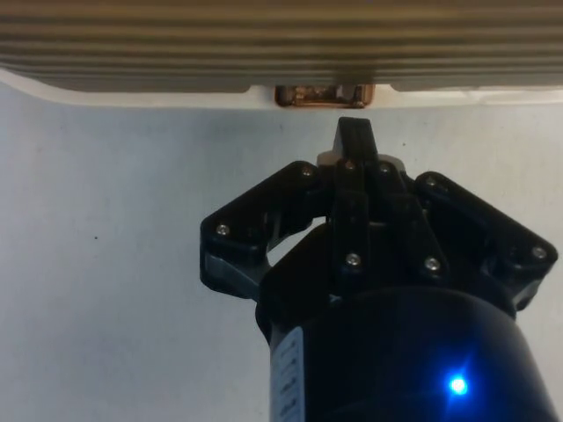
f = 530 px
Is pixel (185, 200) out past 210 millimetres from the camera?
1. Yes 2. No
1.
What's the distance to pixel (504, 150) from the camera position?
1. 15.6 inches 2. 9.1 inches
1.
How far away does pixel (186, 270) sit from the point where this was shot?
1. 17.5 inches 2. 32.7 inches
1.
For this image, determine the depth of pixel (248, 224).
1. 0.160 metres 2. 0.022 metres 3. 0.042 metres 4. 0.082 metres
1.
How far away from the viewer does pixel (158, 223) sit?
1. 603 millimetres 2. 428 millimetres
2.
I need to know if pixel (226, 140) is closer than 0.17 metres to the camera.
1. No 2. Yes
1.
